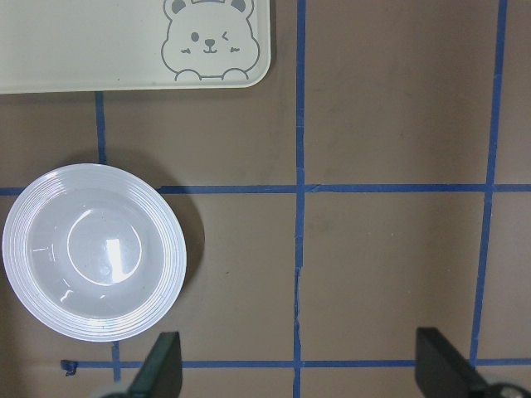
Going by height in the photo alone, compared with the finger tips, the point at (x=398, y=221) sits higher.
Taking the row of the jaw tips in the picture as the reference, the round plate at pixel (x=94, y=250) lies above it.
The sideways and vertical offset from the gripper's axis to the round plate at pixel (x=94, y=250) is 9.2 inches to the left and 1.5 inches down.
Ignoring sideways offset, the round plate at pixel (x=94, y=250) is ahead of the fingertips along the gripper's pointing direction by 12.9 inches.
